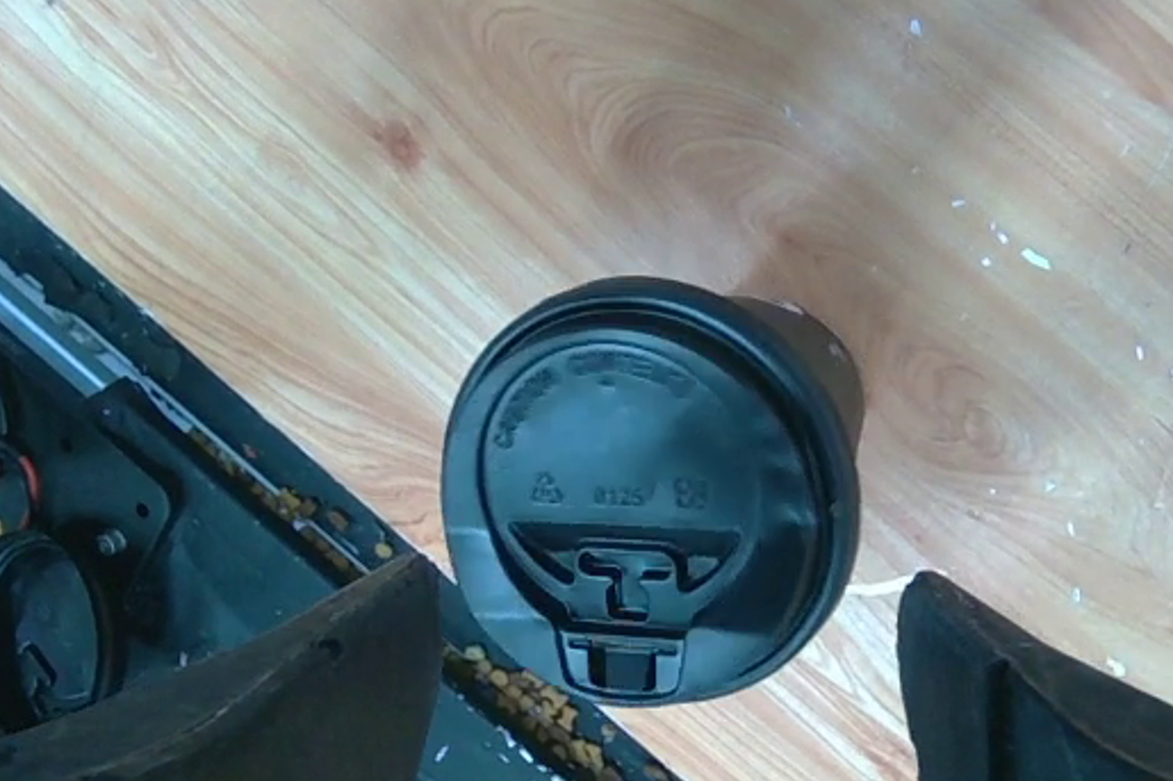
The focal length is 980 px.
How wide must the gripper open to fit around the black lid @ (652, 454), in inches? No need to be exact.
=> 3 inches
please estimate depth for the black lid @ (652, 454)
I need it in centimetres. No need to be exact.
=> 18 centimetres
